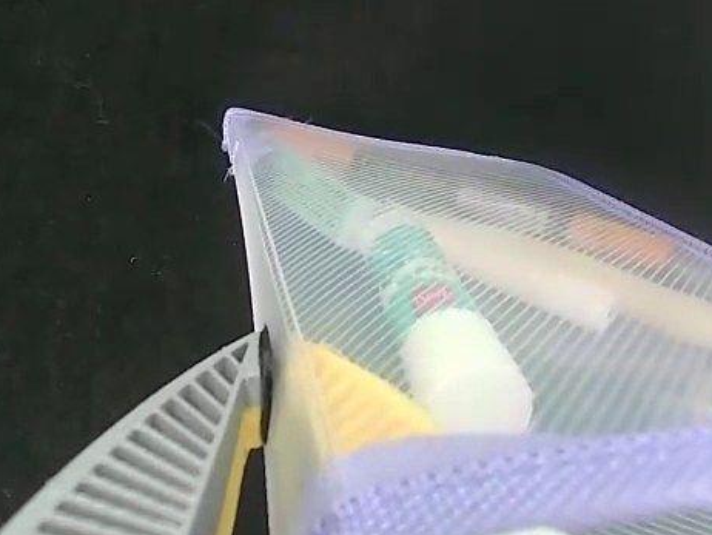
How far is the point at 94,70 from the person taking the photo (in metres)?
0.293

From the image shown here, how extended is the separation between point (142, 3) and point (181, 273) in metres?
0.119

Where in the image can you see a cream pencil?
(567, 289)

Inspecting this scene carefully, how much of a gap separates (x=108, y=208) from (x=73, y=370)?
2.67 inches

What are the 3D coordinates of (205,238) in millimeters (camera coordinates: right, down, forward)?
(-65, -13, 301)

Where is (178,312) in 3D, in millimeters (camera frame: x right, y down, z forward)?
(-76, 19, 298)

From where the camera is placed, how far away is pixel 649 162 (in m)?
0.357

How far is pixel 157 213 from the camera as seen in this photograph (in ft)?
0.974

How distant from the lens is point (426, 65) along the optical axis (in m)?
0.331

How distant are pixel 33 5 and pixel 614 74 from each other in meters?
0.275

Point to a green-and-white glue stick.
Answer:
[412, 289]

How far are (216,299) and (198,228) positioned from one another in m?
0.032

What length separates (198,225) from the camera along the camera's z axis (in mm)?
301

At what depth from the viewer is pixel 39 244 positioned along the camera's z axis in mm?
286

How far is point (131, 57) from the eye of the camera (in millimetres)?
297

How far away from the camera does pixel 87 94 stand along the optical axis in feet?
0.957
